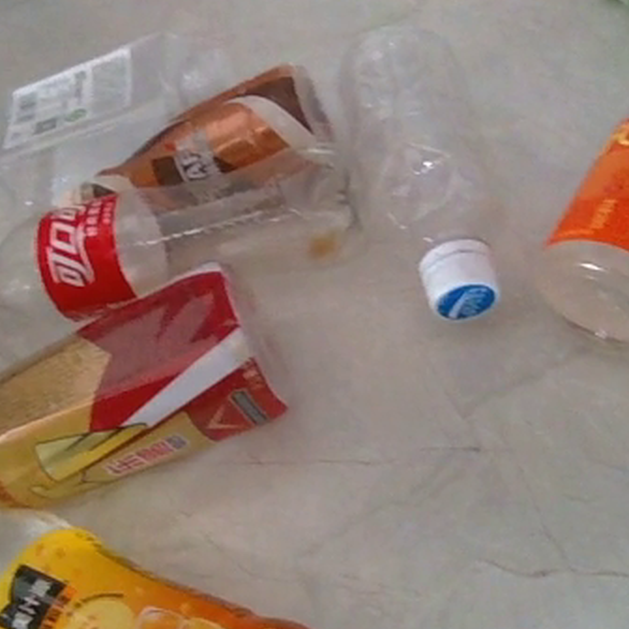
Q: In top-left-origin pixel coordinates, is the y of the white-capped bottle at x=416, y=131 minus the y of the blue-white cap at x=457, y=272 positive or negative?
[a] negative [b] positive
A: [a]
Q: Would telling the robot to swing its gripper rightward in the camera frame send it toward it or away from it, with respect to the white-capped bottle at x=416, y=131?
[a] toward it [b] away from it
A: [a]
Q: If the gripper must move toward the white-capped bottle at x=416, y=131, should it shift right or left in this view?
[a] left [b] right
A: [b]
